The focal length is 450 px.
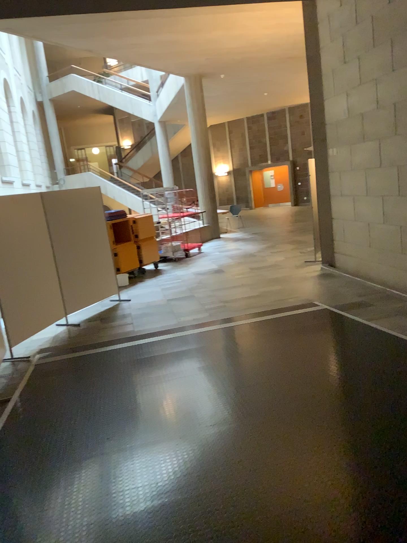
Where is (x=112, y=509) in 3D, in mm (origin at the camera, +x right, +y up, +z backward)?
(-465, -1208, -2273)

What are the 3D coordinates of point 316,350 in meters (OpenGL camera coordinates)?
(1.04, -0.74, -4.18)

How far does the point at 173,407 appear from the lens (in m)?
3.34

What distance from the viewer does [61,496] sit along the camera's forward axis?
2.44 metres

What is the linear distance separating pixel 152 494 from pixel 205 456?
406 mm

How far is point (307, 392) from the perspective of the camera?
3287mm

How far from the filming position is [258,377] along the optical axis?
368 cm

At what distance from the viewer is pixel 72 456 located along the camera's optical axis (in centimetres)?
285

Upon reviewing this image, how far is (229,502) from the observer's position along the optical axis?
7.19 feet

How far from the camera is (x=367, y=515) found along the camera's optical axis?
6.55 feet

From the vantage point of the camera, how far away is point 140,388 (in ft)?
12.5

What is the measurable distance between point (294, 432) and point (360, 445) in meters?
0.39

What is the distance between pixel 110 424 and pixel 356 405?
171cm

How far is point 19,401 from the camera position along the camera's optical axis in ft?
13.4

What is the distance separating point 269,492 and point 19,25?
11.4 feet

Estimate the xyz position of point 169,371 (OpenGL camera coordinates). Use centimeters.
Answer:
(-32, -92, -411)
